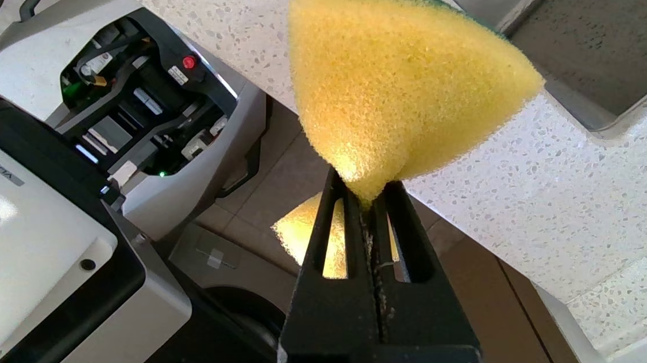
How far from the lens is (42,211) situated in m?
0.28

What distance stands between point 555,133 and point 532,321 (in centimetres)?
86.4

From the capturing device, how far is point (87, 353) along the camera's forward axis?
1.058 ft

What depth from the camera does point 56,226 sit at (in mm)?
278

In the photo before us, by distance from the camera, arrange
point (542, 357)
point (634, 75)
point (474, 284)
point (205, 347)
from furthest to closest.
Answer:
point (474, 284)
point (542, 357)
point (205, 347)
point (634, 75)

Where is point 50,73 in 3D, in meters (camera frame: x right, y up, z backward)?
(-0.767, 0.304, -1.041)

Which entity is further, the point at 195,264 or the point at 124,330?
the point at 195,264

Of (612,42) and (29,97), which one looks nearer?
(612,42)

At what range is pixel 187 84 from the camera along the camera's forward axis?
1024mm

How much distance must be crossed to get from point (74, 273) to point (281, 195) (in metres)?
1.23

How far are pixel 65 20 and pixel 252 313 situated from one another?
1.00 metres

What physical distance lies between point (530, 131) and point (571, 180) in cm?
5.2

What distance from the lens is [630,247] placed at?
276mm

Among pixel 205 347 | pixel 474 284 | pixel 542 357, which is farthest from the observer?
pixel 474 284

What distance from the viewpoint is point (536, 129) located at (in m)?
0.23

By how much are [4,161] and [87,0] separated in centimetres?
84.6

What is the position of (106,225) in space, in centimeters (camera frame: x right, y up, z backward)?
(-19.8, -4.0, -33.8)

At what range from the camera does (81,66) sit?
3.372ft

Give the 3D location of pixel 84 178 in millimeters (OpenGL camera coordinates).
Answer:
(-253, 3, -392)

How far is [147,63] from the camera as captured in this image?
1028mm

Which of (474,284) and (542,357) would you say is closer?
(542,357)

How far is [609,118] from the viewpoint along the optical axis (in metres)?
0.25

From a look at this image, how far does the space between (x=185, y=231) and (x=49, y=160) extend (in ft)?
4.03
